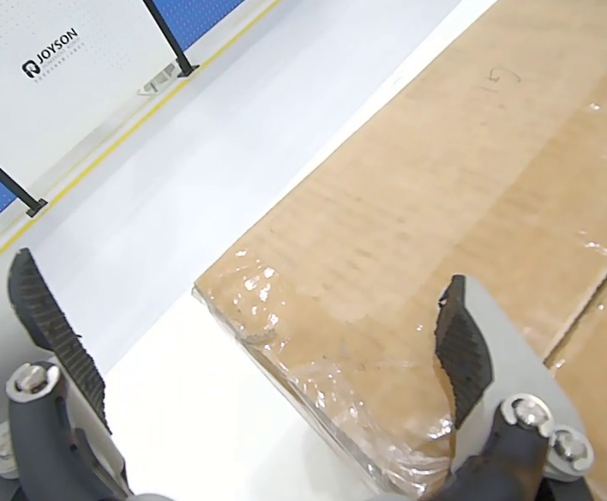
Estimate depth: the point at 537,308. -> I'd estimate 96 millimetres.
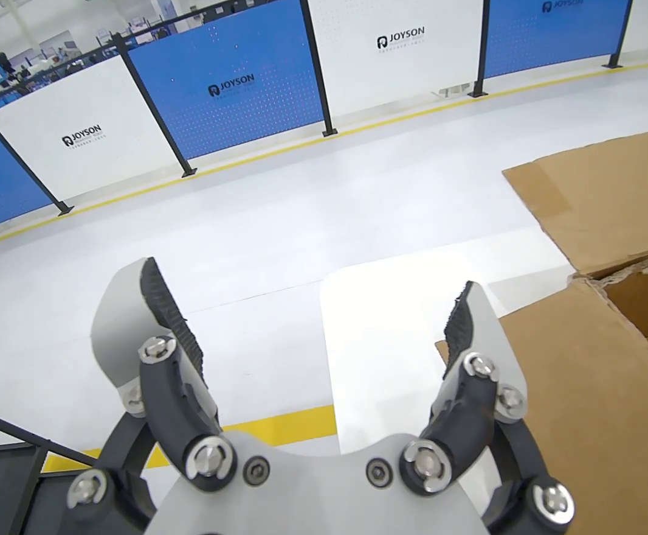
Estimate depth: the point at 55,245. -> I'd estimate 2356 millimetres.
